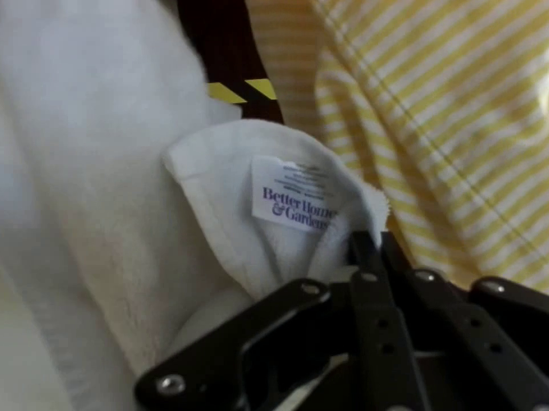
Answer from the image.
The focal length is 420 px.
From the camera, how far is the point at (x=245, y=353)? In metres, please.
0.095 metres
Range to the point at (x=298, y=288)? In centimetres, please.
11.9 centimetres
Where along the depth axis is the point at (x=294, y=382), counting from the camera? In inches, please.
4.5 inches
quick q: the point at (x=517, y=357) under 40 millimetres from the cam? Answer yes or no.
no
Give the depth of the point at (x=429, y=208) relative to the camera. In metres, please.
0.171 metres
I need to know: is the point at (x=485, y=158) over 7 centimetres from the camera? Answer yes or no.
yes
